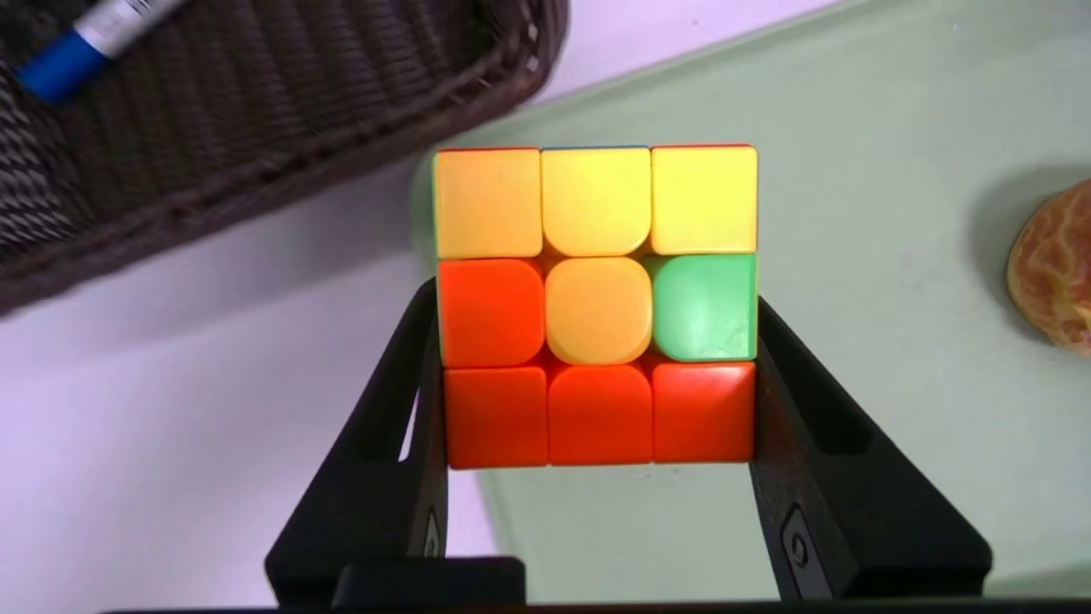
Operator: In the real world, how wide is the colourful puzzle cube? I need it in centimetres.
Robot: 6.2cm
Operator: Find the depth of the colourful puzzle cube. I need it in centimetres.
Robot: 10.7cm
